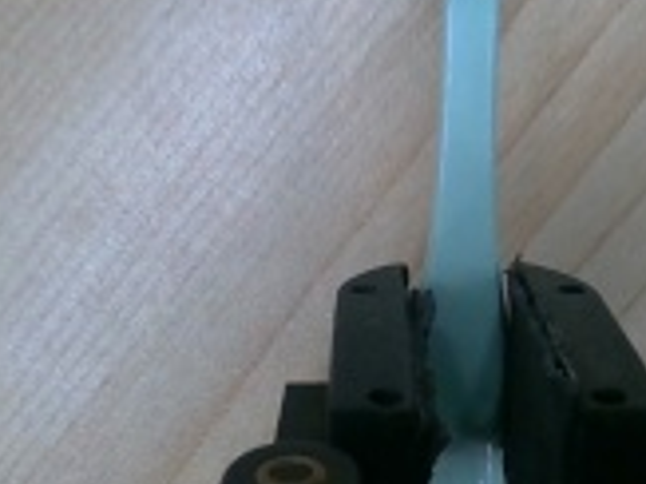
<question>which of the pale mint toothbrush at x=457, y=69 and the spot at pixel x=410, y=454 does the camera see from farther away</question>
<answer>pale mint toothbrush at x=457, y=69</answer>
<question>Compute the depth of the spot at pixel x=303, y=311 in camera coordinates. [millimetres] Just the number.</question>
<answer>132</answer>
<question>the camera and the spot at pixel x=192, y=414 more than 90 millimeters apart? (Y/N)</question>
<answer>Y</answer>
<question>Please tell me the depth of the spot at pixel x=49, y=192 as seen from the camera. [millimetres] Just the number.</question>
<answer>133</answer>
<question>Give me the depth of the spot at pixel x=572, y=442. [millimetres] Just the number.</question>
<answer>75</answer>
